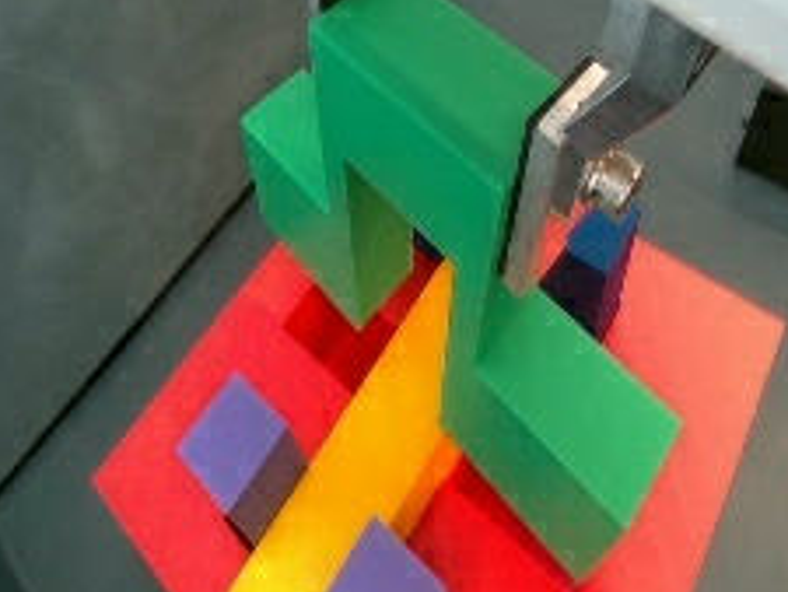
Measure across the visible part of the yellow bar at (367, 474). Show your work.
Actual size ~ 4.3 cm
Endpoints: (323, 449), (423, 507)
Size in pixels = sqrt((423 - 323)**2 + (507 - 449)**2) = 116 px
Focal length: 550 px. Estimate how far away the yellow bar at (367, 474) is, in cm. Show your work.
Distance from the camera = focal length * actual size / size in pixels = 550 * 4.3 / 116 = 20.4 cm
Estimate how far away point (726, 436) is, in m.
0.223
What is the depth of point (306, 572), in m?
0.197
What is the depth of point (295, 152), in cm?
20.6
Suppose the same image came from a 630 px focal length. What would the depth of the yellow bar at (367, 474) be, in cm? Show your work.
Distance from the camera = focal length * actual size / size in pixels = 630 * 4.3 / 116 = 23.4 cm
